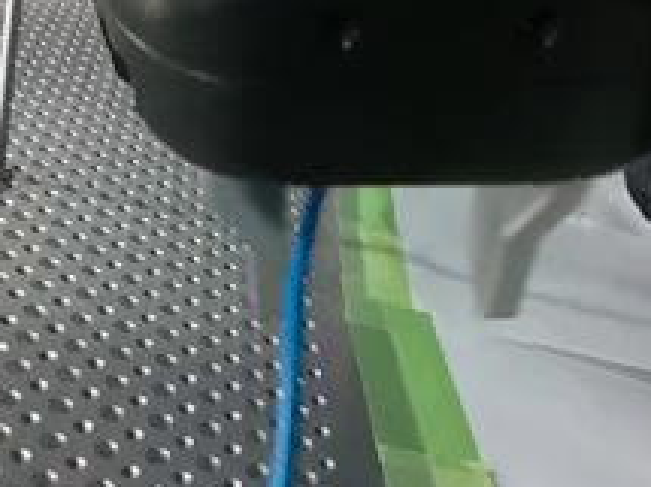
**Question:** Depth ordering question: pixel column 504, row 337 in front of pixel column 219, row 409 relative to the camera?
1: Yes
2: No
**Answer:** 2

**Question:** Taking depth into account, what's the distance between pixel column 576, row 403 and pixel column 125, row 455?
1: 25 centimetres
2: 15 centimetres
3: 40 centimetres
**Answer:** 1

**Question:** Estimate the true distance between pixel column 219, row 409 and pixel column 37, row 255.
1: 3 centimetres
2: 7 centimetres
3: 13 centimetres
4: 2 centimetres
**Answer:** 3

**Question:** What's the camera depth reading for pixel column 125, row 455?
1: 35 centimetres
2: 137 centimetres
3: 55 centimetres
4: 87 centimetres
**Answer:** 1

